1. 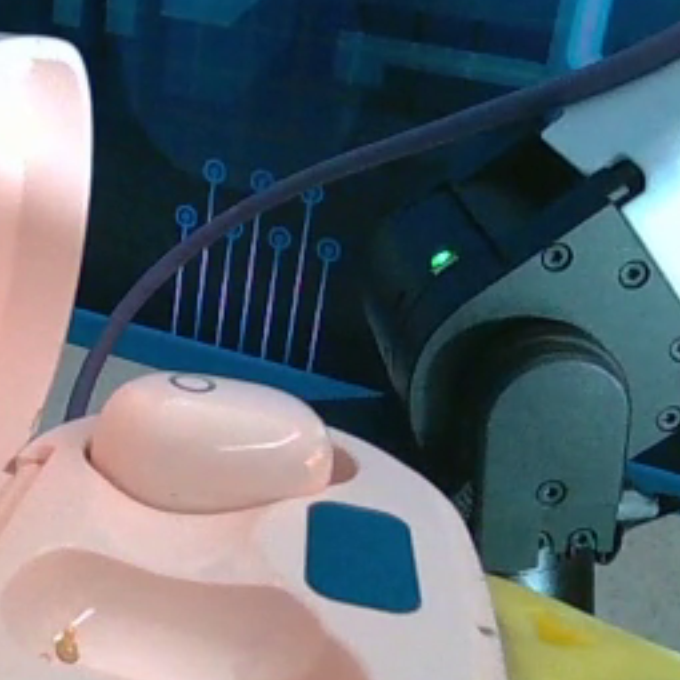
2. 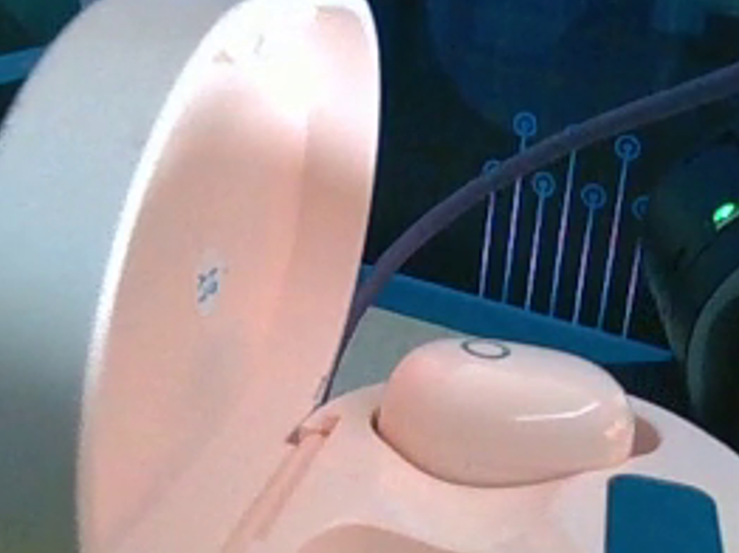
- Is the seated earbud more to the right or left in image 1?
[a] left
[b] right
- a
